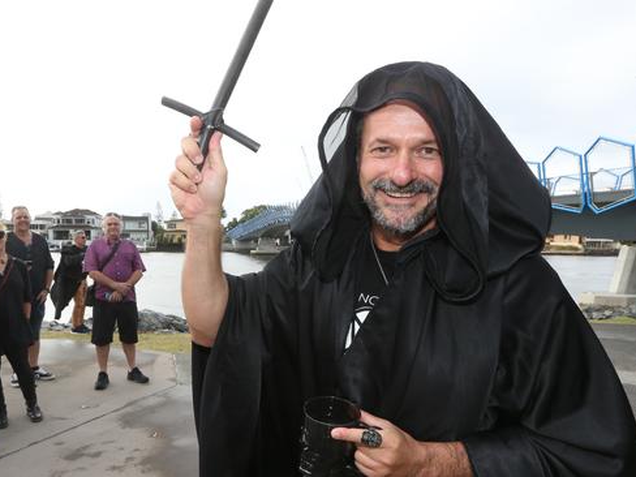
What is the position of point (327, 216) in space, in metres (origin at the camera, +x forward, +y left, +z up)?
(1.87, -0.04, 0.09)

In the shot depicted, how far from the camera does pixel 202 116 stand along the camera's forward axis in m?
1.53

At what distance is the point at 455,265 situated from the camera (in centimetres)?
169

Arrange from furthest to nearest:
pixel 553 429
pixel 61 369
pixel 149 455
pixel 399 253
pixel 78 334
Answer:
pixel 78 334 > pixel 61 369 > pixel 149 455 > pixel 399 253 > pixel 553 429

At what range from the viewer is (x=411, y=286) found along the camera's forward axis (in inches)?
67.2

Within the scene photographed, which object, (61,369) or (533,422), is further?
(61,369)

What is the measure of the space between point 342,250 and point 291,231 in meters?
0.22

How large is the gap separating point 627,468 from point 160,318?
12.3m

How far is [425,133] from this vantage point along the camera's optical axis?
1.74m

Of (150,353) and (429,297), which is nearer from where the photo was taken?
(429,297)

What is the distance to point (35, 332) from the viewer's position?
5.74 metres

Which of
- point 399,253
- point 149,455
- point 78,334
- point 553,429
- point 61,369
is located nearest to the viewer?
point 553,429

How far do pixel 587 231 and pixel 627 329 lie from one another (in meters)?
8.59

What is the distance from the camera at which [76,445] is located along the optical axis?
404 cm

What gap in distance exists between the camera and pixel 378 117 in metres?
1.81

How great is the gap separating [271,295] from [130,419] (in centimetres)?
369

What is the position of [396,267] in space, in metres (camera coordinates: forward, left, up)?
(1.76, -0.29, -0.11)

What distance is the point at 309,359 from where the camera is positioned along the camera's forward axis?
1735 mm

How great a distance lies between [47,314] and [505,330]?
18754mm

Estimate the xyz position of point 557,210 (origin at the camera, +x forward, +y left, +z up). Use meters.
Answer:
(19.44, -9.53, 1.12)

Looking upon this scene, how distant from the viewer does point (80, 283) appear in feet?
28.1

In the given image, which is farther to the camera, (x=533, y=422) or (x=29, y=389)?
(x=29, y=389)

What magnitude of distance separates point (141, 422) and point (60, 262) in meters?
4.44
